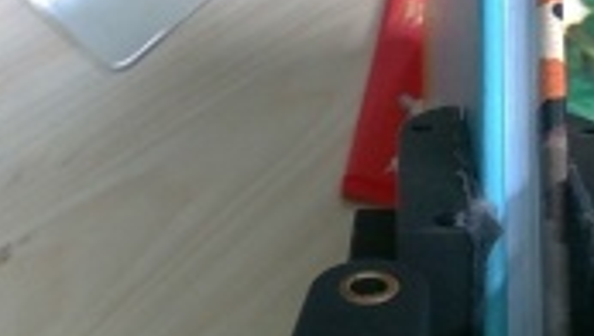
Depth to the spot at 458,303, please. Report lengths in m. 0.078
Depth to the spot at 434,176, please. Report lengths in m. 0.089
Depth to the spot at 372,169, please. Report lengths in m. 0.341
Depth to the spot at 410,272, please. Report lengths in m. 0.074
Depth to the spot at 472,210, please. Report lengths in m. 0.081
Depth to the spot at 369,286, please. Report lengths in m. 0.075
